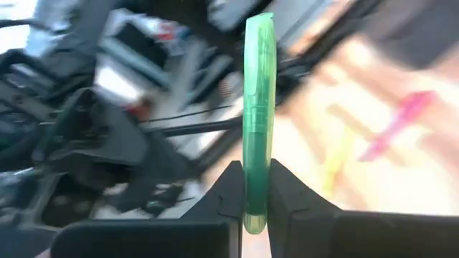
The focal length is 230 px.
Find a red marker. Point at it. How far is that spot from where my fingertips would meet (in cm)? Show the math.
Where the fingertips would meet: at (249, 169), depth: about 10.9 cm
Red marker: at (417, 101), depth: about 35.6 cm
Forward = object depth - fingertip depth = 35.6 - 10.9 = 24.7 cm
Right of the fingertips: about 28.4 cm
Down from the fingertips: about -6.3 cm
Distance = sqrt(forward^2 + right^2 + down^2) = sqrt(24.7^2 + 28.4^2 + (-6.3)^2) = 38.2 cm
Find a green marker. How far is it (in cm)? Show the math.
Location: (260, 56)
Opposite edges: (258, 233), (261, 14)
Size in the image = sqrt((261 - 258)^2 + (233 - 14)^2) = 219 px
Physical size: about 8.3 cm
Distance from the camera = focal length * physical size / size in the image = 230 * 8.3 / 219 = 8.7 cm
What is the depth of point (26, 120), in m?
0.160
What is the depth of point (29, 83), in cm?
16.8
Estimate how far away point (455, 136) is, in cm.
29.9
